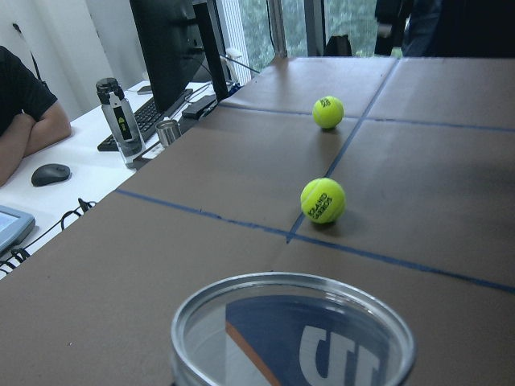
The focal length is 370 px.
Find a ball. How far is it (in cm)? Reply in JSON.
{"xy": [323, 197], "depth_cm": 55.5}
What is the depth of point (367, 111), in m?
0.88
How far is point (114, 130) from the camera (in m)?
0.96
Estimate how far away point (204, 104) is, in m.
1.22
